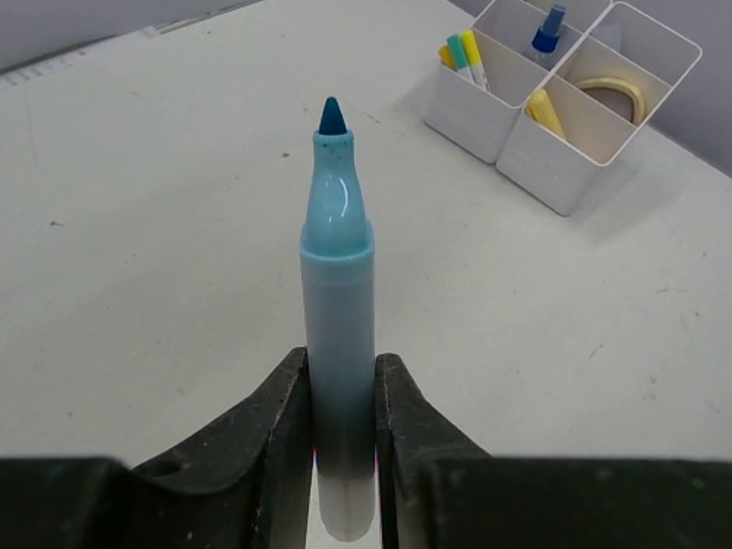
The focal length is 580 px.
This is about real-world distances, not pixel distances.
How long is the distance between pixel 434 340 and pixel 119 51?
440mm

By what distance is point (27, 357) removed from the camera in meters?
0.38

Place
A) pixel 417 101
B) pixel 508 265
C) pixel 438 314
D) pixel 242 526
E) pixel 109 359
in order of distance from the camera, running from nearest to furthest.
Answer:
pixel 242 526 < pixel 109 359 < pixel 438 314 < pixel 508 265 < pixel 417 101

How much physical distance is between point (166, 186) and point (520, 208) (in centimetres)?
32.8

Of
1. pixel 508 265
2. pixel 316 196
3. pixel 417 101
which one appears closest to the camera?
pixel 316 196

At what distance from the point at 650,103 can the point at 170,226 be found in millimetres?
448

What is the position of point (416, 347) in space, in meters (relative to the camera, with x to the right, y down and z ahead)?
(0.039, 0.057, 0.443)

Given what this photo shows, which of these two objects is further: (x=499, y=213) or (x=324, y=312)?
(x=499, y=213)

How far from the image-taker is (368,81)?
0.64m

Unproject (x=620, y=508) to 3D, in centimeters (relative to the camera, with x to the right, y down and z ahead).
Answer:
(1.4, 1.3, 3.2)

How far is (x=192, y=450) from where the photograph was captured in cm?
8.2

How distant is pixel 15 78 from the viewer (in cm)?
55.4

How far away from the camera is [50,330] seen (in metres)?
0.40

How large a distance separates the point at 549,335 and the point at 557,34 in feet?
0.95

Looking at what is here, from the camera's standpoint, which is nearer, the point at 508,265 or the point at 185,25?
the point at 508,265

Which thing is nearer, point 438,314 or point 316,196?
point 316,196

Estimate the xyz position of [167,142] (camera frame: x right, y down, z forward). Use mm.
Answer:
(-180, -119, 528)

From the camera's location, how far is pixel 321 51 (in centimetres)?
65.9

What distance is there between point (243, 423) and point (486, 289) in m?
0.42

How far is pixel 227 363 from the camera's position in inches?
15.97

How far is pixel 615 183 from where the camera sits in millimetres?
612

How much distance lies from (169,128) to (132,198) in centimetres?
9.4

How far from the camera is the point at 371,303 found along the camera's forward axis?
11.5 centimetres
